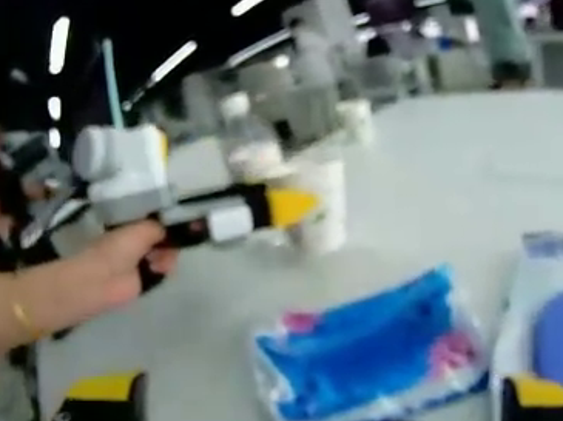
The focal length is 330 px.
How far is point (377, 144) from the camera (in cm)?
63.2
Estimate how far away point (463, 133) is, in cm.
54.6
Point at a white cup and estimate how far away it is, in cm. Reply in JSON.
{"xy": [323, 232], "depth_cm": 30.1}
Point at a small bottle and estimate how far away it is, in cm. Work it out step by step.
Pixel: (250, 144)
Edge pixels: (222, 145), (272, 128)
Size in pixels = sqrt((272 - 222)^2 + (145 - 128)^2) = 53 px
Physical size: about 5.8 cm
Depth = focal length * physical size / size in pixels = 330 * 5.8 / 53 = 36.1 cm
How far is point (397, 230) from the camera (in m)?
0.333
